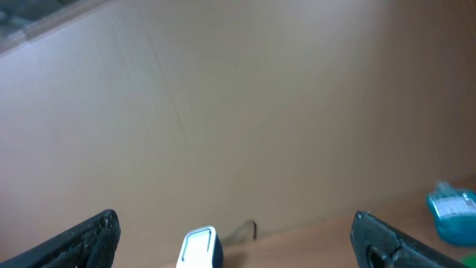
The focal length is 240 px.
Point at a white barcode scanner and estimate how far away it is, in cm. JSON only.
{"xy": [201, 255], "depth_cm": 53.9}
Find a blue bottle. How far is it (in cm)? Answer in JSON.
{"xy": [450, 201], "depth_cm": 44.2}
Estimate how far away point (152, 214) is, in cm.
70.4
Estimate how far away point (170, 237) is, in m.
0.701
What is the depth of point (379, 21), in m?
0.563
